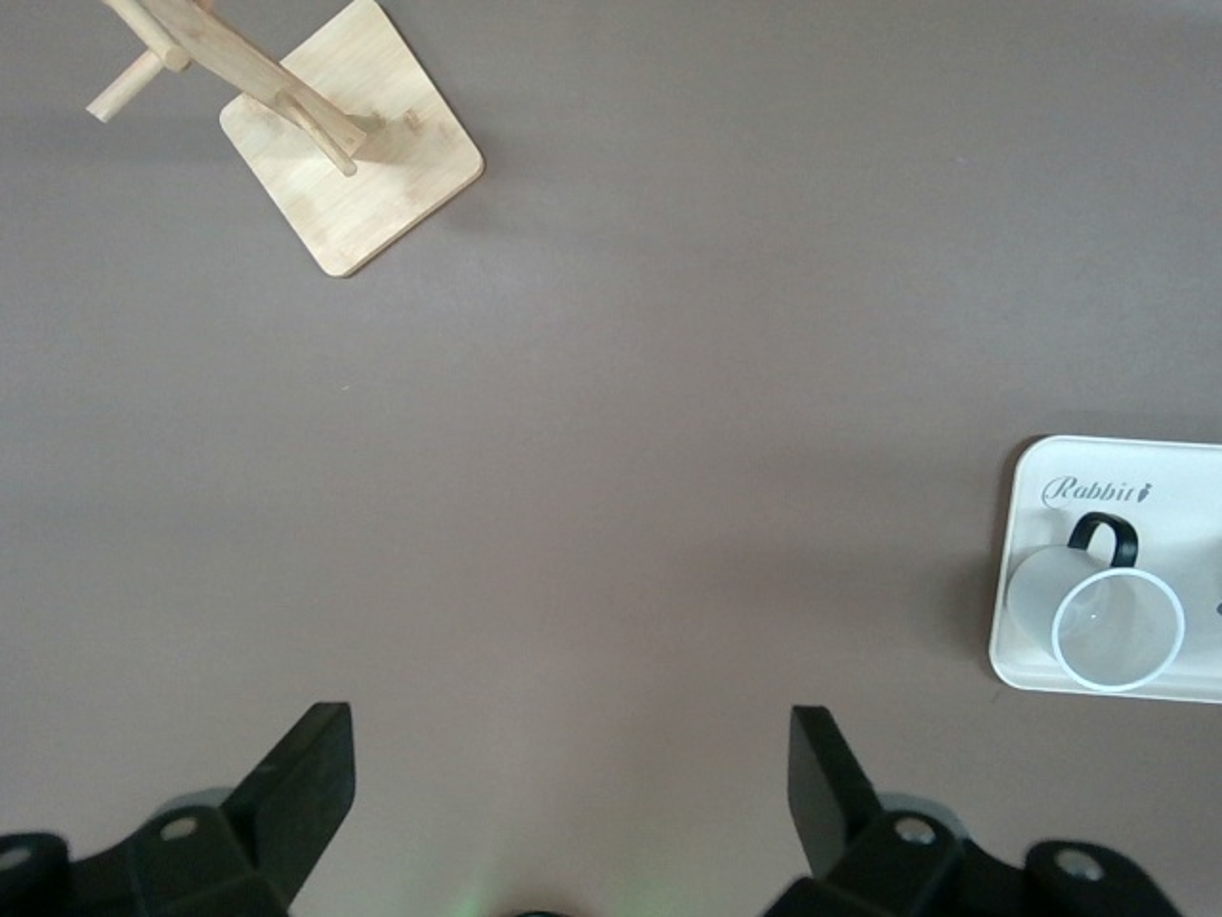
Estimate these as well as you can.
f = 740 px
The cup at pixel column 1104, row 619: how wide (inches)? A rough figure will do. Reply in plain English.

To grasp the cup at pixel column 1104, row 619, the gripper must open about 4 in.

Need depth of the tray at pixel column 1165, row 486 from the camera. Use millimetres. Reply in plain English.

Along the camera's viewing axis, the tray at pixel column 1165, row 486 is 610 mm out.

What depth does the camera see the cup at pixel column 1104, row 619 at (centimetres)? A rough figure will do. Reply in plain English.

The cup at pixel column 1104, row 619 is at a depth of 61 cm.

